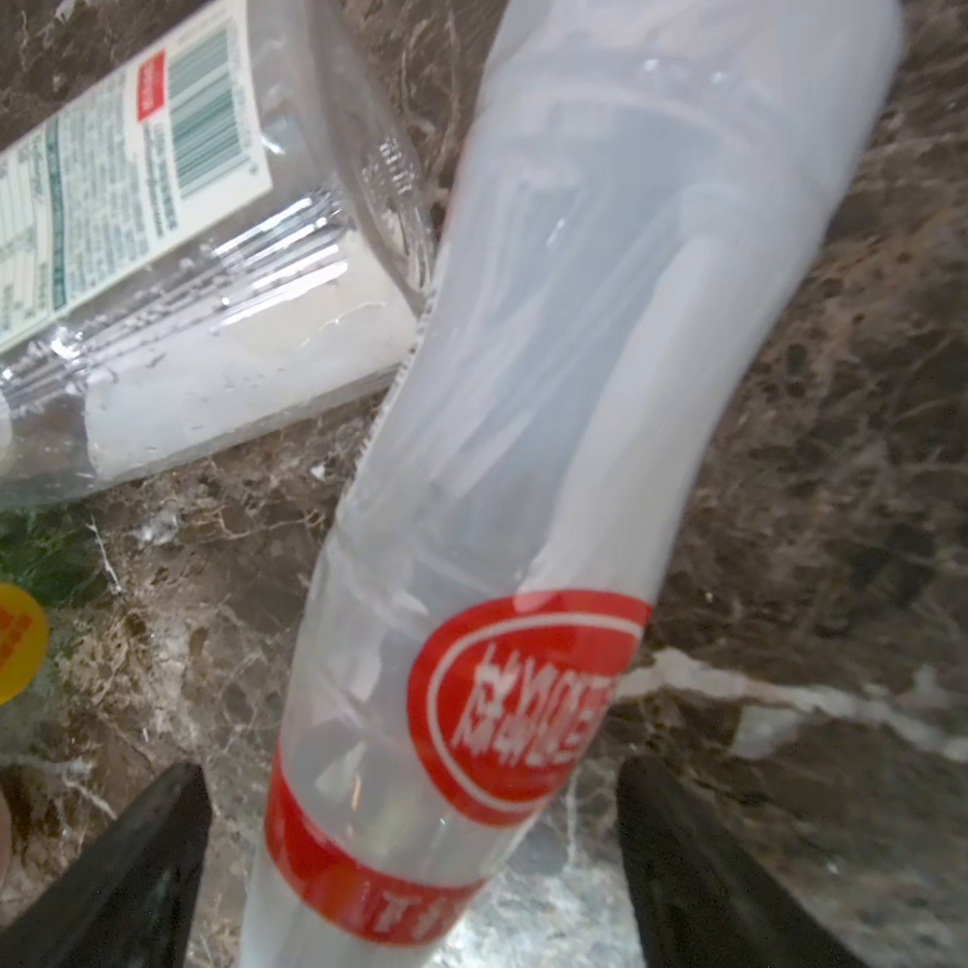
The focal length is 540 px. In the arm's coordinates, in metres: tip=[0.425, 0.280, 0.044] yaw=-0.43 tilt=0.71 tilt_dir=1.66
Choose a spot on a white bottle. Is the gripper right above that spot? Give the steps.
White bottle: pixel (674, 126)
Spot straight below the gripper: (413, 789)
Offset right in the image ≈ 0.046 m
Offset up in the image ≈ 0.090 m
Image right, in the arm's axes = (cos(yaw), sin(yaw)) = (cos(-0.43), sin(-0.43)) = (0.909, -0.417)
Image up, in the arm's axes = (-sin(yaw), cos(yaw)) = (0.417, 0.909)
Move = offset right * image right + offset up * image up = 0.046 * (0.909, -0.417) + 0.090 * (0.417, 0.909) = (0.079, 0.063) m
New position = tip + move = (0.425, 0.280) + (0.079, 0.063) = (0.504, 0.343) m
Length of the move = sqrt(0.079^2 + 0.063^2) = 0.101 m
Lined up (within 0.02 m)? 0.101 >= 0.02, so no
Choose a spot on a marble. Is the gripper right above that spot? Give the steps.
Marble: pixel (906, 680)
Spot straight below the gripper: (413, 789)
Offset right in the image ≈ 0.081 m
Offset up in the image ≈ 0.018 m
Image right, in the arm's axes = (cos(yaw), sin(yaw)) = (cos(-0.43), sin(-0.43)) = (0.909, -0.417)
Image up, in the arm's axes = (-sin(yaw), cos(yaw)) = (0.417, 0.909)
Move = offset right * image right + offset up * image up = 0.081 * (0.909, -0.417) + 0.018 * (0.417, 0.909) = (0.081, -0.017) m
New position = tip + move = (0.425, 0.280) + (0.081, -0.017) = (0.506, 0.263) m
Length of the move = sqrt(0.081^2 + (-0.017)^2) = 0.083 m
Lined up (within 0.02 m)? 0.083 >= 0.02, so no
